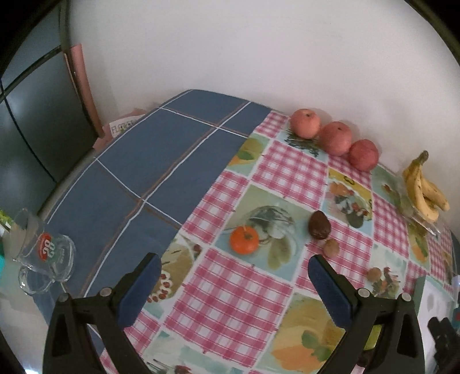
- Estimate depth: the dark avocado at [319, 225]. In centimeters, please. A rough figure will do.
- 22 cm from the camera.
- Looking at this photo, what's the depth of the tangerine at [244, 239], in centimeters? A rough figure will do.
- It's 20 cm away.
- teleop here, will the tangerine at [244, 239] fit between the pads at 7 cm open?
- yes
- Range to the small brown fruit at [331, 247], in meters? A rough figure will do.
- That's 0.21 m.
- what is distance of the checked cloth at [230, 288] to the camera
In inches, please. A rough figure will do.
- It's about 8 in away.
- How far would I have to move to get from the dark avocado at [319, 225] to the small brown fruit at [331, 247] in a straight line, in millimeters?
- 36 mm or so.
